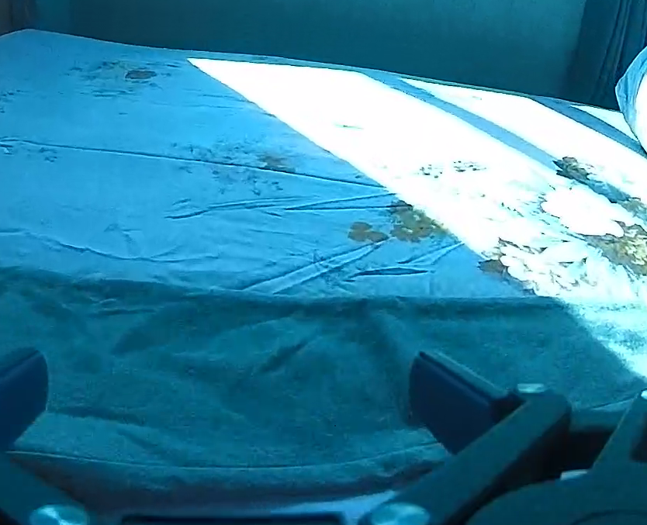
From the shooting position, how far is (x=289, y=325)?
43.5 cm

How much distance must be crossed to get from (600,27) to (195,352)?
1.513 meters

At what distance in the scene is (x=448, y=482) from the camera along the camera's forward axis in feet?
0.231

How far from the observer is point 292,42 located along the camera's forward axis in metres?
1.518

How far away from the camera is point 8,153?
63.9cm

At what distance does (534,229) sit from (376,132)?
289mm

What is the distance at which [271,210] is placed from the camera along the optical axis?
58.1 cm

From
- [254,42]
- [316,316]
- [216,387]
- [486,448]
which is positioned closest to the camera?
[486,448]

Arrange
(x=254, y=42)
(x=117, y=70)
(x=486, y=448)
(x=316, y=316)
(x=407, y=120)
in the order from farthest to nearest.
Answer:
(x=254, y=42) → (x=117, y=70) → (x=407, y=120) → (x=316, y=316) → (x=486, y=448)

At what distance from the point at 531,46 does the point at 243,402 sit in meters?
1.495

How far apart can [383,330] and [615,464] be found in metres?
0.373

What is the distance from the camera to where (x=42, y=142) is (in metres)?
0.677

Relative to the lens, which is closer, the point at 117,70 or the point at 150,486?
the point at 150,486

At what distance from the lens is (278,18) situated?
1.490m

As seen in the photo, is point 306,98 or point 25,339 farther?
point 306,98

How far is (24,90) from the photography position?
857 mm

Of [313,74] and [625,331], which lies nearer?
[625,331]

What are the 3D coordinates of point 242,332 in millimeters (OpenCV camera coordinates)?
(-59, 52, 422)

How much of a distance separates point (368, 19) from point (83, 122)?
0.998 m

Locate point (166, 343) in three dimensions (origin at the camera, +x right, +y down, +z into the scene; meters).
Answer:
(-0.111, 0.059, 0.401)

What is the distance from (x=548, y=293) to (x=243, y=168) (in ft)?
1.190

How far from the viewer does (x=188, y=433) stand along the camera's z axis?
337 mm

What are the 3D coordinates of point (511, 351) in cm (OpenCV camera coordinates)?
(15.0, 7.1, 43.8)
